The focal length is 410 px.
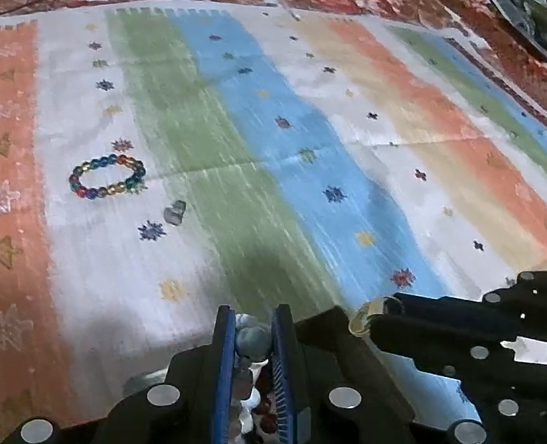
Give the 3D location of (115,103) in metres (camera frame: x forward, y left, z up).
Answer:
(0.429, 0.180, 0.137)

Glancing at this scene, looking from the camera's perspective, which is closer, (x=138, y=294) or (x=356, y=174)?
(x=138, y=294)

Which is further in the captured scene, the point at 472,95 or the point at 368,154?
the point at 472,95

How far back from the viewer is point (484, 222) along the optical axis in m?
0.459

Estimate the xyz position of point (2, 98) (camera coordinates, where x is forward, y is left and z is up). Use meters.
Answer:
(0.387, 0.317, 0.146)

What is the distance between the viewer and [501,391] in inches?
4.43

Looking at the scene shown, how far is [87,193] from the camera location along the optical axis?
1.109 ft

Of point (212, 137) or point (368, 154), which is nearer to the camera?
point (212, 137)

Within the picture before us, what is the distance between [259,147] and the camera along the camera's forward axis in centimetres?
44.0

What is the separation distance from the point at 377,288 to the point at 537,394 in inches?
9.59

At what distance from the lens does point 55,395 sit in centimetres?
21.6

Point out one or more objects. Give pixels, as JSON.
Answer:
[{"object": "small ring", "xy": [362, 315]}]

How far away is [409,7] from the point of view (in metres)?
0.979

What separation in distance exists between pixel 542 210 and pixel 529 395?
0.527 m

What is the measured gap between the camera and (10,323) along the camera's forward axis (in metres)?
0.238

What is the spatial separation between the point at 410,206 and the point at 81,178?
0.343 meters

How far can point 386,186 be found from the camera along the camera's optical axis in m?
0.447

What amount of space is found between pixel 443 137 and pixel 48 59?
0.575 metres
